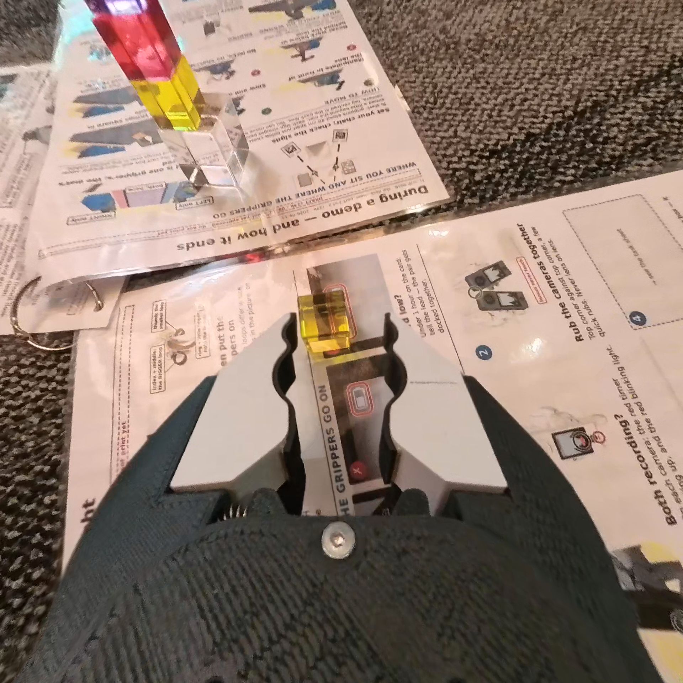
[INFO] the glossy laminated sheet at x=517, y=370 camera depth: 15.4 cm.
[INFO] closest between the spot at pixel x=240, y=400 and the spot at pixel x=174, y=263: The spot at pixel x=240, y=400.
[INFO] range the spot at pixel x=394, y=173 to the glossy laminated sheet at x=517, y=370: 15.6 cm.
